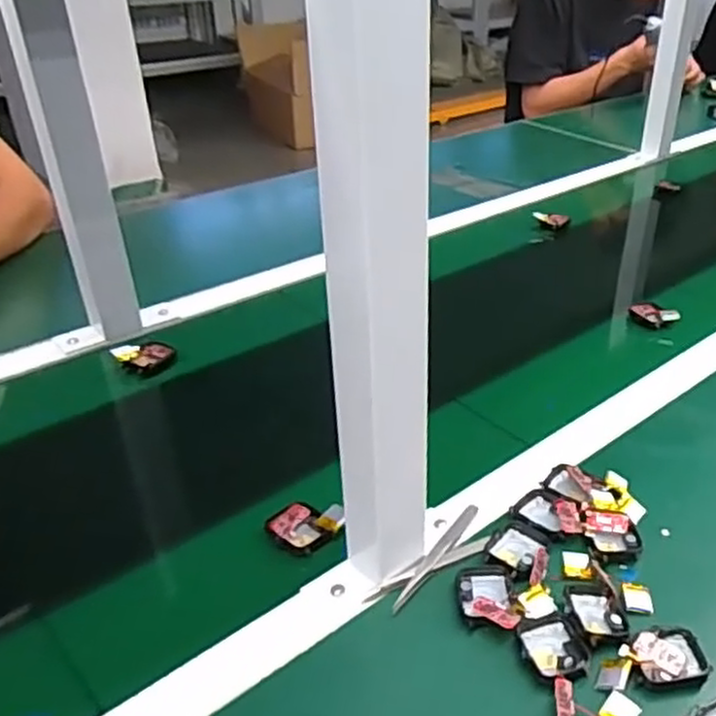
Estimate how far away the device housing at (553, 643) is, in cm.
46.7
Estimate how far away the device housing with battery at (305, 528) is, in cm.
55.5
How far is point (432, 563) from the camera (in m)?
0.526
